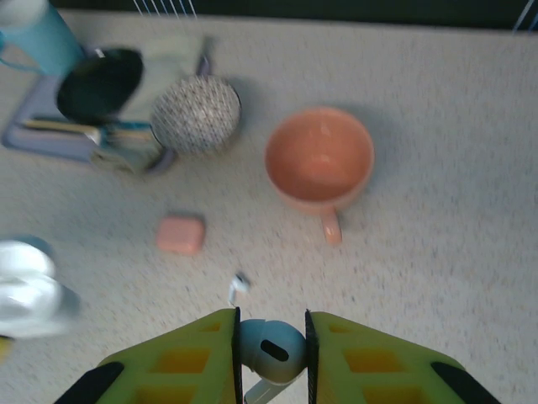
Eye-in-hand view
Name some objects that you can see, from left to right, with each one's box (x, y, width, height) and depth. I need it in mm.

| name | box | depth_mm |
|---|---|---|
| light blue mug | [0, 0, 84, 76] | 474 |
| purple tray | [1, 56, 209, 117] | 545 |
| black bowl | [56, 49, 88, 76] | 517 |
| green cloth | [90, 140, 75, 35] | 428 |
| green cloth | [119, 34, 85, 88] | 505 |
| pink mug | [265, 107, 110, 138] | 418 |

